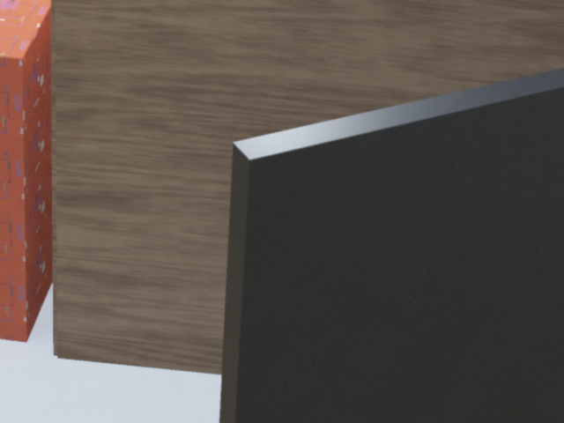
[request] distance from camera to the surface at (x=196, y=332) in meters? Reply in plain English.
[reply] 1.75 m or so.
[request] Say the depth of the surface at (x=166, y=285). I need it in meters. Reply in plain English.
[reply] Close to 1.72 m.
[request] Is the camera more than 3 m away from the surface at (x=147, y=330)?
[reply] Nope
